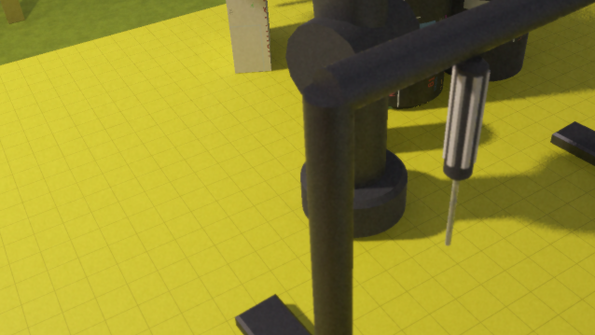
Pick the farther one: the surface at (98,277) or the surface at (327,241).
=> The surface at (98,277).
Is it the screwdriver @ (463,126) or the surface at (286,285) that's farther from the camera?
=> The surface at (286,285).
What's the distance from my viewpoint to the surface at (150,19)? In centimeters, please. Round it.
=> Approximately 279 centimeters.
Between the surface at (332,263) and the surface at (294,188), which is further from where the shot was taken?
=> The surface at (294,188).
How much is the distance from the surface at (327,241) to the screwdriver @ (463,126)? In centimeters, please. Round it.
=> Approximately 8 centimeters.
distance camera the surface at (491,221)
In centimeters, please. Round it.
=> Approximately 44 centimeters.
